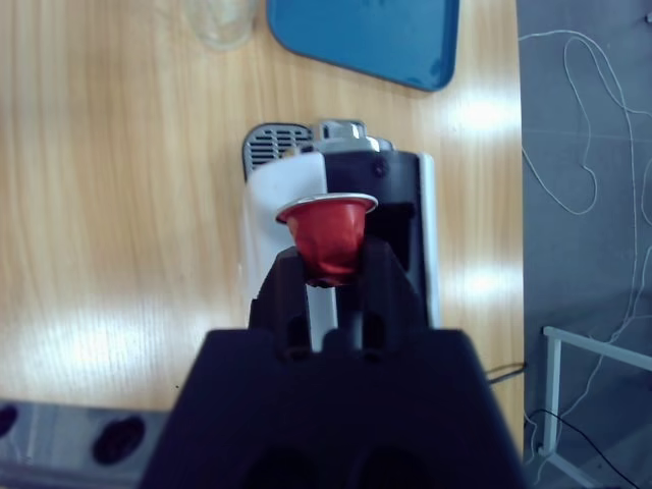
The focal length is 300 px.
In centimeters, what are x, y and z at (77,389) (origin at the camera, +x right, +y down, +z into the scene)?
(-24.4, 12.4, 28.2)

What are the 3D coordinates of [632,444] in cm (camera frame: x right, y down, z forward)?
(216.5, 135.1, 208.5)

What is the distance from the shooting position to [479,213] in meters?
0.435

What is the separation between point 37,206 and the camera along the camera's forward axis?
26.0 centimetres

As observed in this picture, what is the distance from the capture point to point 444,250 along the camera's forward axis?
1.374 ft

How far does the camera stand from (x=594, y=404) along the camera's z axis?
1.843 m

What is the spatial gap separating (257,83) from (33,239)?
10.09 inches

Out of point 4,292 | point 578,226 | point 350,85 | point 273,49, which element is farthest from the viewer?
point 578,226

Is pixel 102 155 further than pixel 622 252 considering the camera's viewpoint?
No

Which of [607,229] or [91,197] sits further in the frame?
[607,229]

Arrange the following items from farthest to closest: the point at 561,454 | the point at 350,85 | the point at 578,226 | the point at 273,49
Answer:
the point at 561,454
the point at 578,226
the point at 350,85
the point at 273,49

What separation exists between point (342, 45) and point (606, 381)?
2.509m

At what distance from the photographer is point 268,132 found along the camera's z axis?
303mm

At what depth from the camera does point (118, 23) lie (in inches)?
10.63

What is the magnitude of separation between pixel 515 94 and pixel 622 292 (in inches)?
83.82

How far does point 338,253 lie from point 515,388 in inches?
20.87

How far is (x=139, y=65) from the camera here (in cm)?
27.9

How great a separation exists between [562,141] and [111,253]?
1981 millimetres

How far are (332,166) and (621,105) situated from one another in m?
2.478

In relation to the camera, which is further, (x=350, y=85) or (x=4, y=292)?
(x=350, y=85)

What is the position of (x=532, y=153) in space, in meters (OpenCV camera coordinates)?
(0.974, -0.521, 1.482)

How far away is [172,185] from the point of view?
0.297 meters

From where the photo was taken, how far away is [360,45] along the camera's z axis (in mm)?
350
